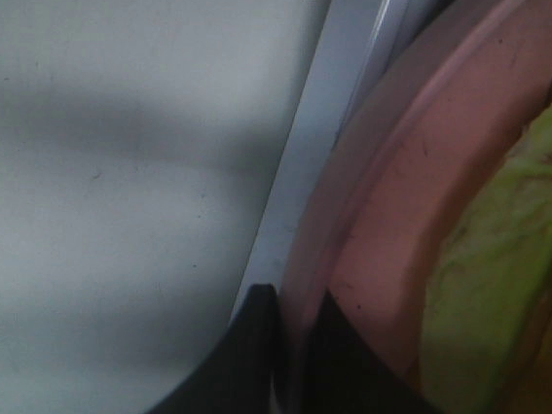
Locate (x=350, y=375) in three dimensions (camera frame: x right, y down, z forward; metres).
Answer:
(0.012, 0.027, 0.078)

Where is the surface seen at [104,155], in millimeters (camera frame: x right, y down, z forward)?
(-57, -17, 163)

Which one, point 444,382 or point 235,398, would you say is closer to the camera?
point 235,398

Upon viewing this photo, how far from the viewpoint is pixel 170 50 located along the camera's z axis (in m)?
0.159

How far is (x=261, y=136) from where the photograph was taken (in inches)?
7.20

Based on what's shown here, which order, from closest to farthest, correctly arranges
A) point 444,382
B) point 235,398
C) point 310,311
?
point 235,398 < point 310,311 < point 444,382

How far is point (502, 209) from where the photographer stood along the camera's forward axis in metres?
0.130

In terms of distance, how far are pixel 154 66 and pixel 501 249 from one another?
0.119 meters

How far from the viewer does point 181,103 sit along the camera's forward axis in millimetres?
167

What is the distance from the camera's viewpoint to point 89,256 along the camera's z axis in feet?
0.571

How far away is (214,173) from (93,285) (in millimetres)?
59

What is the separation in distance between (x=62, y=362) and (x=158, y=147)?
0.291 feet

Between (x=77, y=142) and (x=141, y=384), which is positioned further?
(x=141, y=384)

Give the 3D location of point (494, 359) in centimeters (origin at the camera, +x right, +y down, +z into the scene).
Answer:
(5.8, 4.1, 13.1)

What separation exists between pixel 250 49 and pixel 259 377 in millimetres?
121

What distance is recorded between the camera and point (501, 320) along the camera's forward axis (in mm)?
130

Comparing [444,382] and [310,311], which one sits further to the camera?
[444,382]

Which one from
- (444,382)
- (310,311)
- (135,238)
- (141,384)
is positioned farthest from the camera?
(141,384)

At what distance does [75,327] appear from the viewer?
0.182m

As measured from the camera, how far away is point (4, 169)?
153mm

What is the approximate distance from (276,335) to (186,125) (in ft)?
0.300

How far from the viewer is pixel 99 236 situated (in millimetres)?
173

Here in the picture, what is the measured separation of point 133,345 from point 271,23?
13.3 cm
